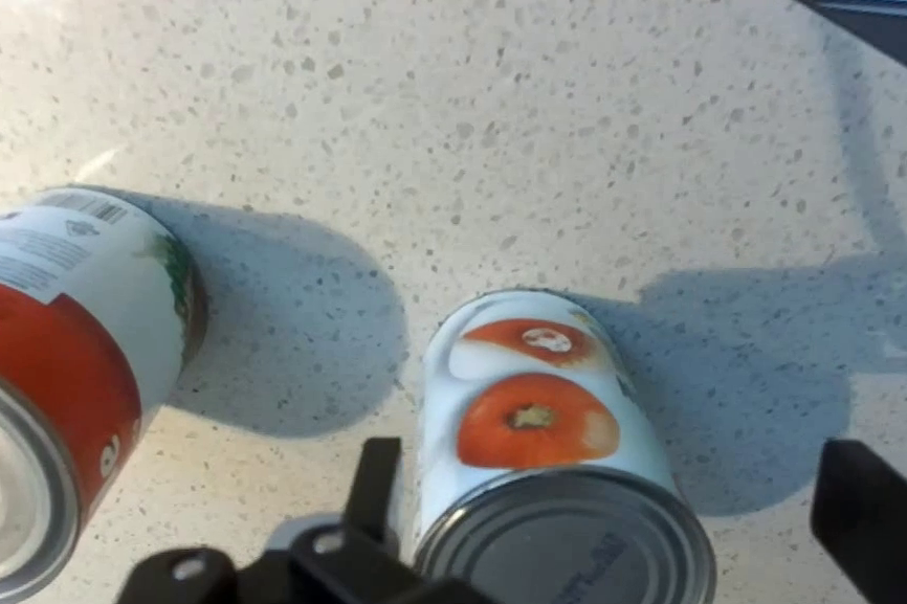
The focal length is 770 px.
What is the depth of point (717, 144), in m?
0.25
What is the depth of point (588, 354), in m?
0.23
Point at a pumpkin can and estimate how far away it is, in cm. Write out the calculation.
Location: (554, 519)
Opposite edges: (420, 467), (669, 467)
Span in pixels = 669 − 420 = 249 px
Actual span ≈ 6.3 cm
Depth = focal length × actual span / span in pixels = 770 × 6.3 / 249 = 19.5 cm
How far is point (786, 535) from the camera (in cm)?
32.4
